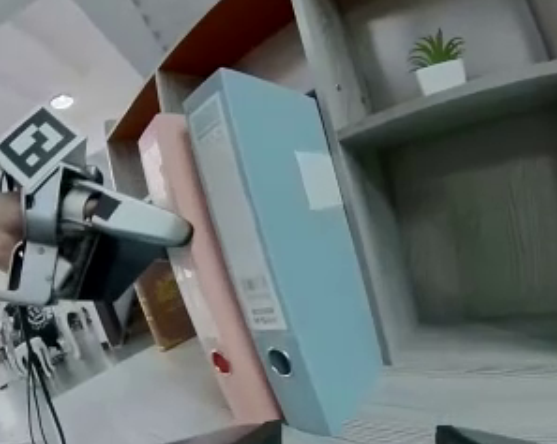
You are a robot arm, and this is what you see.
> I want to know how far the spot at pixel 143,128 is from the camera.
It's about 28.8 inches away.
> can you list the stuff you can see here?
there's a pink binder, a light blue binder, a brown book-like item, a small potted plant, grey shelves and a robot gripper with a marker tag.
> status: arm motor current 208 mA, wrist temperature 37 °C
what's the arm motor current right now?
208 mA
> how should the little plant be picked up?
grip it gently by the sides of its white pot rather than by the leaves, and keep it upright.
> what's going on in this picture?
a robot gripper with a square black-and-white marker on it is next to two binders leaning in a grey wooden shelf unit, seen at a tilt.
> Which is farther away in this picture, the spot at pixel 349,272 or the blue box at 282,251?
My answer is the spot at pixel 349,272.
